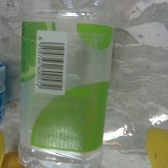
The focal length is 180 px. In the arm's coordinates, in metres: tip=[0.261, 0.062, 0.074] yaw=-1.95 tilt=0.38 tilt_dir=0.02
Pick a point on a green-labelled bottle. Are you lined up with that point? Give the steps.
Green-labelled bottle: at (65, 99)
Where the gripper would land: (76, 134)
Offset right in the picture ≈ -0.006 m
Offset up in the picture ≈ 0.020 m
Picture right, in the arm's axes = (cos(yaw), sin(yaw)) = (cos(-1.95), sin(-1.95)) = (-0.370, -0.929)
Picture up, in the arm's axes = (-sin(yaw), cos(yaw)) = (0.929, -0.370)
Move = offset right · picture right + offset up · picture up = -0.006 · (-0.370, -0.929) + 0.020 · (0.929, -0.370) = (0.021, -0.002) m
Target = tip + move = (0.261, 0.062) + (0.021, -0.002) = (0.282, 0.060) m
Distance to move = √(0.021² + (-0.002)²) = 0.021 m
Lined up (within 0.02 m)? 0.021 ≥ 0.02, so no
